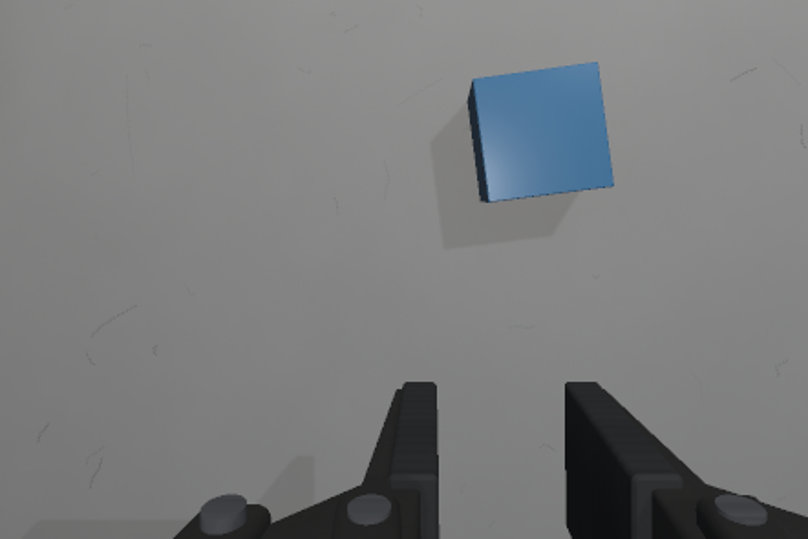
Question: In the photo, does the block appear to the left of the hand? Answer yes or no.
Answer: no

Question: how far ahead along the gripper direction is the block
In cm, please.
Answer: 7.1

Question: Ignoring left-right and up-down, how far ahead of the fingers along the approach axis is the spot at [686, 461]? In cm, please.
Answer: 10.9

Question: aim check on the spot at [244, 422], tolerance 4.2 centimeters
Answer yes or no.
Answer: no

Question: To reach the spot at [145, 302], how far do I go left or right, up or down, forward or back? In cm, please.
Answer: left 12.8, up 0.5, forward 11.4

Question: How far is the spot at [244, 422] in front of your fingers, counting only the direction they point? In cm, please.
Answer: 11.3

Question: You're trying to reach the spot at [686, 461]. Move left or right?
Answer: right

